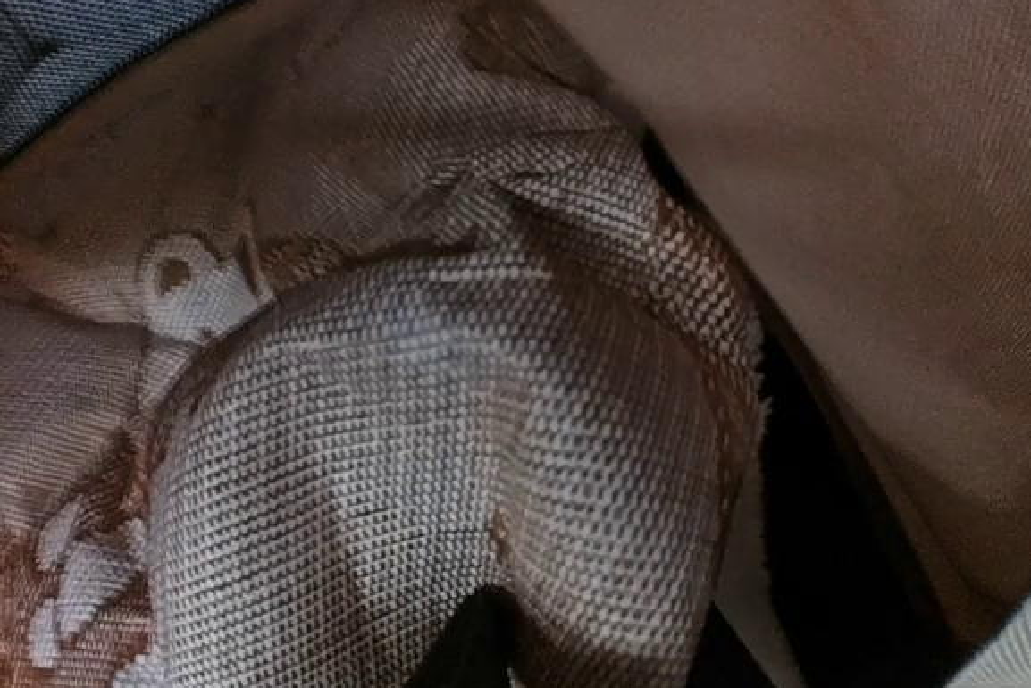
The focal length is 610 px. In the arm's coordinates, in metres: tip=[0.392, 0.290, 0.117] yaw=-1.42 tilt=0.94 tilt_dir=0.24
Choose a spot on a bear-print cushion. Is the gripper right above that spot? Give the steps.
Bear-print cushion: pixel (449, 472)
Where the gripper would land: (583, 617)
Offset right in the image ~ -0.015 m
Offset up in the image ~ 0.020 m
Image right, in the arm's axes = (cos(yaw), sin(yaw)) = (cos(-1.42), sin(-1.42)) = (0.150, -0.989)
Image up, in the arm's axes = (-sin(yaw), cos(yaw)) = (0.989, 0.150)
Move = offset right * image right + offset up * image up = -0.015 * (0.150, -0.989) + 0.020 * (0.989, 0.150) = (0.018, 0.018) m
Goal = tip + move = (0.392, 0.290) + (0.018, 0.018) = (0.410, 0.308) m
Length of the move = sqrt(0.018**2 + 0.018**2) = 0.025 m
Lined up (within 0.02 m)? 0.025 >= 0.02, so no
